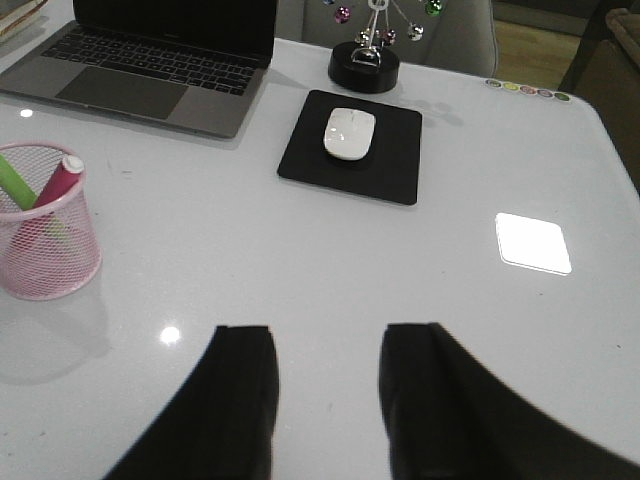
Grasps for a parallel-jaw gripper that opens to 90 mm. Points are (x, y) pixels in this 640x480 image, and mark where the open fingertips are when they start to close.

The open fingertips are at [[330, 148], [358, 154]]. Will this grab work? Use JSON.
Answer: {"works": false, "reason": "too_narrow"}

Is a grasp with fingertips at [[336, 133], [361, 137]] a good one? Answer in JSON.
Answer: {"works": false, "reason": "too_narrow"}

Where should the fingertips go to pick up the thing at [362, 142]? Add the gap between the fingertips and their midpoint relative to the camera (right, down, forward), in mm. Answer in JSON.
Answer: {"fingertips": [[317, 133], [377, 147]], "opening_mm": 78, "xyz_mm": [39, -110, 620]}

